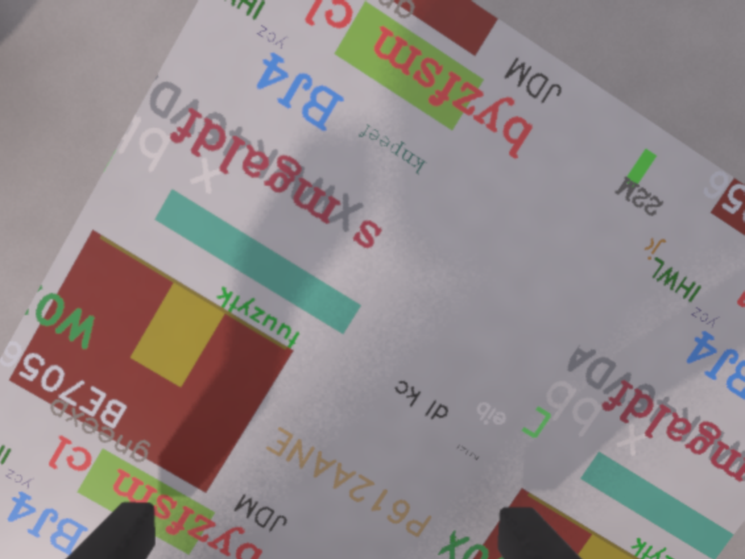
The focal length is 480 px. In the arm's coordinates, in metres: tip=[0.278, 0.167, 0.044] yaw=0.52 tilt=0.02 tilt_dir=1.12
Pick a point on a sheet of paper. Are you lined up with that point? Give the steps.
Sheet of paper: pixel (363, 340)
Going straight down, the gripper lands at: (325, 507)
Error right in the image ≈ 0.010 m
Error up in the image ≈ 0.050 m
Image right, in the arm's axes = (cos(yaw), sin(yaw)) = (cos(0.52), sin(0.52)) = (0.868, 0.497)
Image up, in the arm's axes = (-sin(yaw), cos(yaw)) = (-0.497, 0.868)
Move = error right × image right + error up × image up = 0.010 × (0.868, 0.497) + 0.050 × (-0.497, 0.868) = (-0.016, 0.048) m
Target = tip + move = (0.278, 0.167) + (-0.016, 0.048) = (0.262, 0.215) m
Length of the move = √((-0.016)² + 0.048²) = 0.051 m
Lined up (within 0.02 m)? 0.051 ≥ 0.02, so no
